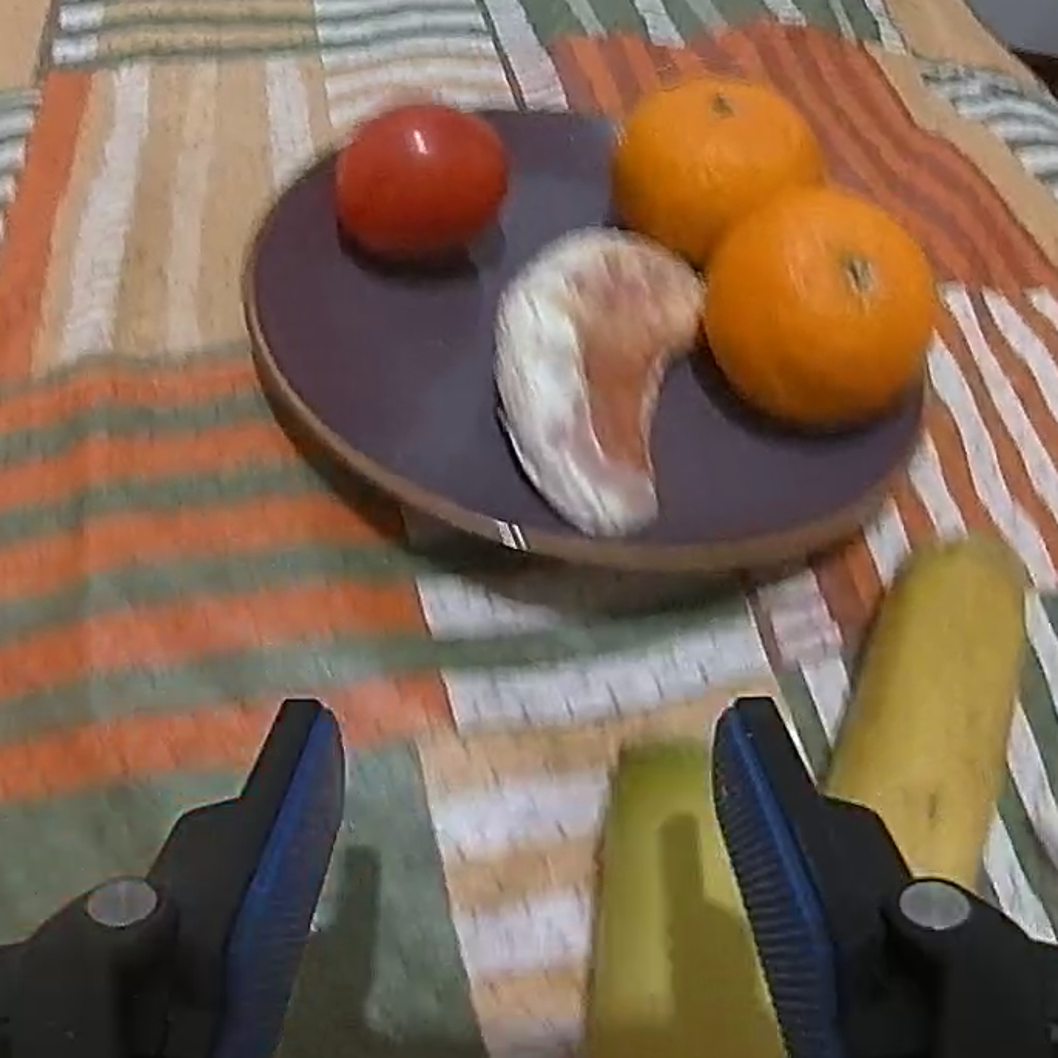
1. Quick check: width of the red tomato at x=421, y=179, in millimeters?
approx. 50 mm
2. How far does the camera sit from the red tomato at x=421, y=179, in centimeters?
approx. 24.7 cm
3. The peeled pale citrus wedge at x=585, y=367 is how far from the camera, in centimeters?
approx. 22.6 cm
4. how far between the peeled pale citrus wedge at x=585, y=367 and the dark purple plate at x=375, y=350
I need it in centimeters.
approx. 5.7 cm
